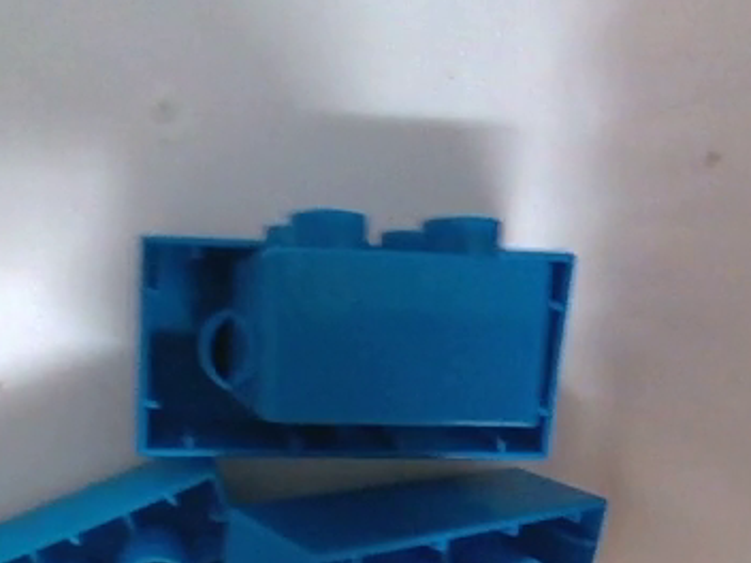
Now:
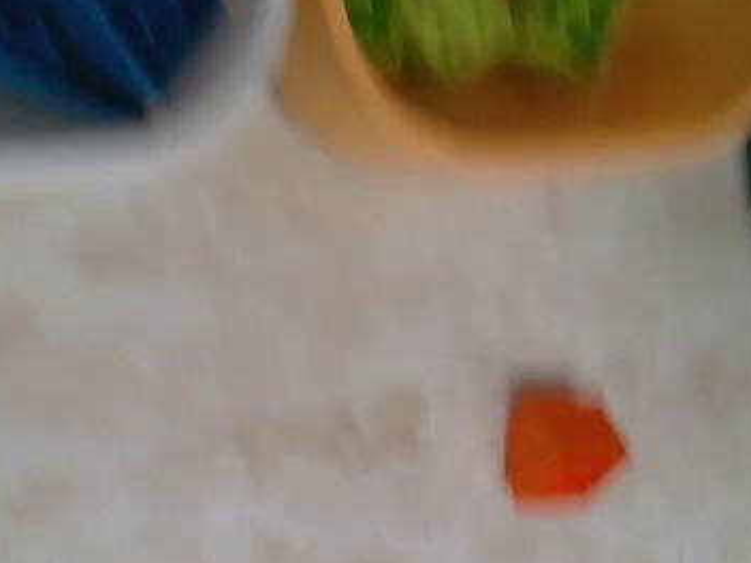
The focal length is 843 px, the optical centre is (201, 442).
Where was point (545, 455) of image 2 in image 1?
out of view
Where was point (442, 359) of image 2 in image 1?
out of view
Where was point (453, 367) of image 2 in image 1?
out of view
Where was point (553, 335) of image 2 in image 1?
out of view
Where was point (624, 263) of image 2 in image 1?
out of view
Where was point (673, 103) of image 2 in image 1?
out of view
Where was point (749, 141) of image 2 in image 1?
out of view
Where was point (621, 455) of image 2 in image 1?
out of view
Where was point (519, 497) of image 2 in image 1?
out of view
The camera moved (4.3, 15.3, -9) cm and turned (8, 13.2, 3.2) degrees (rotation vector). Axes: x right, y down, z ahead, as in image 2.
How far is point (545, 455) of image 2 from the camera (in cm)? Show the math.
Same point in image 1: out of view, so can't triangulate
Estimated depth ≈ 29.7 cm
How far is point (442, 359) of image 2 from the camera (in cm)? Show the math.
Same point in image 1: out of view, so can't triangulate
Estimated depth ≈ 30.3 cm
